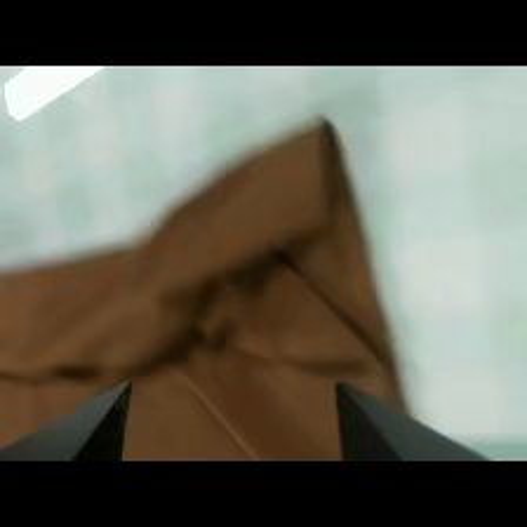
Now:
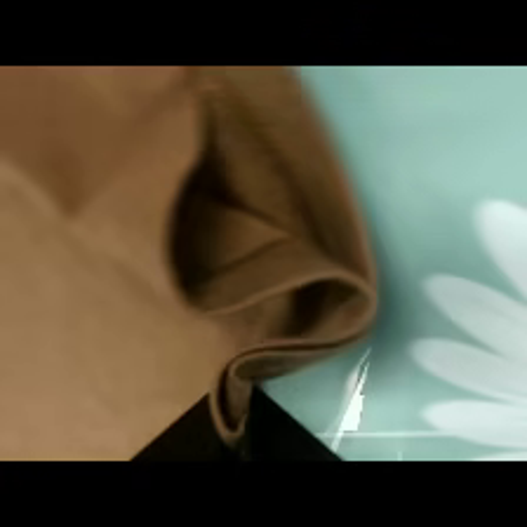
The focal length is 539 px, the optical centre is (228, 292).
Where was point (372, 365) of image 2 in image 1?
out of view
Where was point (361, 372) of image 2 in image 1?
out of view
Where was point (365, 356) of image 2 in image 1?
out of view
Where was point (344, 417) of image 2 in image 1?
out of view
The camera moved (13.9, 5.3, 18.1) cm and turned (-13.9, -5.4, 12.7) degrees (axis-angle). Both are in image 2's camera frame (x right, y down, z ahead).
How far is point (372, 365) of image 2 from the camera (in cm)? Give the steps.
Same point in image 1: out of view, so can't triangulate
Depth by eye ≈ 17.3 cm
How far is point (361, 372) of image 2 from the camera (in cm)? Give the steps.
Same point in image 1: out of view, so can't triangulate
Depth by eye ≈ 17.6 cm
